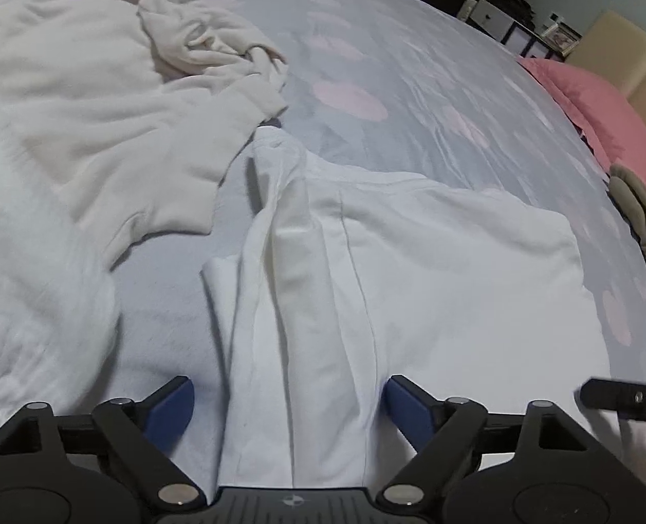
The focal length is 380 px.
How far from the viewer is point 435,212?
0.24 metres

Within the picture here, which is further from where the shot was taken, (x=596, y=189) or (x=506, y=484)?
(x=596, y=189)

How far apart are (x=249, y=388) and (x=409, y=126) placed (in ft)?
0.98

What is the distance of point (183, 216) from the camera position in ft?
0.58

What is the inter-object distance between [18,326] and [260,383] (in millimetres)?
90

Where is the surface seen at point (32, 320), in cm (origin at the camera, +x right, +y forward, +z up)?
(-9.9, 10.5, -1.8)

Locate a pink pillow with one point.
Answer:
(609, 113)

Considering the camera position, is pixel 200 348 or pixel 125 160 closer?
pixel 200 348

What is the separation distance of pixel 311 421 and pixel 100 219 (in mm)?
125

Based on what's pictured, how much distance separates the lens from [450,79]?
535mm

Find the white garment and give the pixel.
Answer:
(393,277)

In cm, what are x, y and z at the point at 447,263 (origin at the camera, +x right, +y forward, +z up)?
(7.2, 21.7, 0.0)

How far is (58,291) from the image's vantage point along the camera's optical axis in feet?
0.36

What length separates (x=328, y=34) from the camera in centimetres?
45.1

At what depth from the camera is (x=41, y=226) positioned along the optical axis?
11.4 centimetres

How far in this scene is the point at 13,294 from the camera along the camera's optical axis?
10.2 centimetres

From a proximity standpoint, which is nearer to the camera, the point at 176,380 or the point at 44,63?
the point at 176,380

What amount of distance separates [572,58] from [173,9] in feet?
5.71

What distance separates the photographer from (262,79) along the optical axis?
25.8 cm
